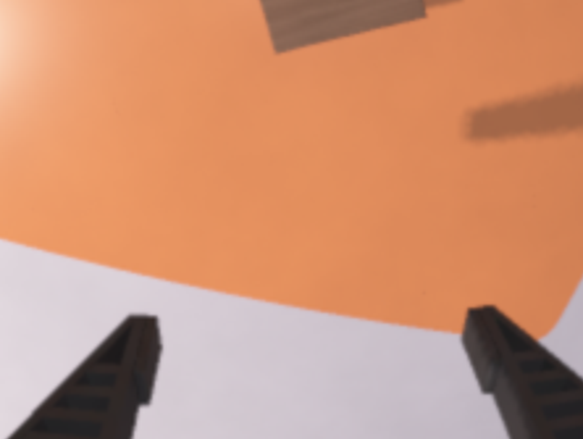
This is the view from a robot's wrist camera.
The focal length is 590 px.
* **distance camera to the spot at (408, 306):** 25 cm
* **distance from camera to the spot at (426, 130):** 21 cm
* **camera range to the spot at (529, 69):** 19 cm
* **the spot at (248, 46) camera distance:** 19 cm
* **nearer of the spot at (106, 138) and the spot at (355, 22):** The spot at (355, 22)
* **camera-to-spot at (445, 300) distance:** 24 cm
